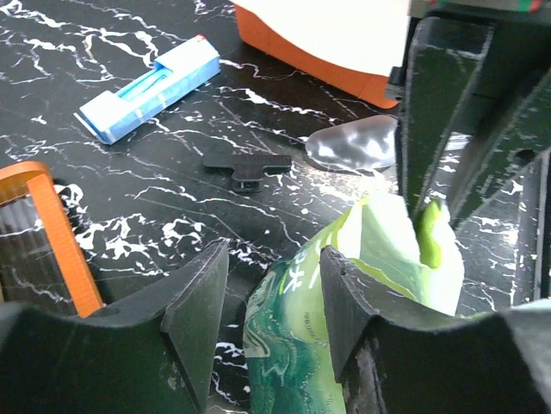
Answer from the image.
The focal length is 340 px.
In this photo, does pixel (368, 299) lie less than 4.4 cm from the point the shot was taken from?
nope
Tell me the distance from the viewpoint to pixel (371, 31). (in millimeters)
approx. 437 mm
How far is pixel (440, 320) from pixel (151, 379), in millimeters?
approx. 61 mm
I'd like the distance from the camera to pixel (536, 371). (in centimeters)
approx. 3.1 cm
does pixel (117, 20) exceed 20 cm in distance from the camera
yep
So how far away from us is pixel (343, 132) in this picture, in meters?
approx. 0.398 m
